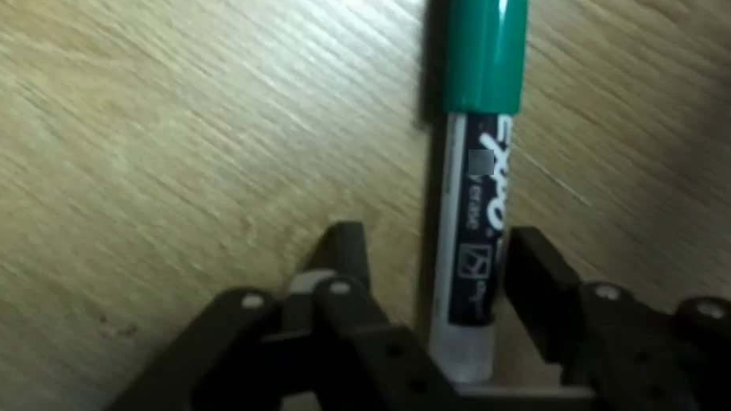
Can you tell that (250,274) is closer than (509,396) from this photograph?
No

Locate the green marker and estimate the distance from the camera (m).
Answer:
[484,119], 0.161 m

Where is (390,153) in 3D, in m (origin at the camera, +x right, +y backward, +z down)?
(0.007, -0.177, -0.016)

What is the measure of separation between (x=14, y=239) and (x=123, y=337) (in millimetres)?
42

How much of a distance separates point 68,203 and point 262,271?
2.32 inches

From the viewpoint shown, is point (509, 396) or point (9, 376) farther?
point (9, 376)

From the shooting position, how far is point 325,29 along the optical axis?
0.551 ft

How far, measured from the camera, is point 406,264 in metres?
0.183

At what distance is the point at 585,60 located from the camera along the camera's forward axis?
185 mm

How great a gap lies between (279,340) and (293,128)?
75 mm

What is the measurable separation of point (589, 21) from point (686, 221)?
0.073m

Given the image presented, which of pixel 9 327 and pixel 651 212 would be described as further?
pixel 651 212

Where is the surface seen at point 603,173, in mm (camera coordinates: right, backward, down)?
(75, -191, -10)

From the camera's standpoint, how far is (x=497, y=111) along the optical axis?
0.160 m

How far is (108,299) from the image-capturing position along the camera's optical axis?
0.166 metres

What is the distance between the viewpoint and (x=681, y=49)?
19.1cm

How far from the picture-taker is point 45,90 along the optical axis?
0.509 feet

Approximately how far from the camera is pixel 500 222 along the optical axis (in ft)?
0.551
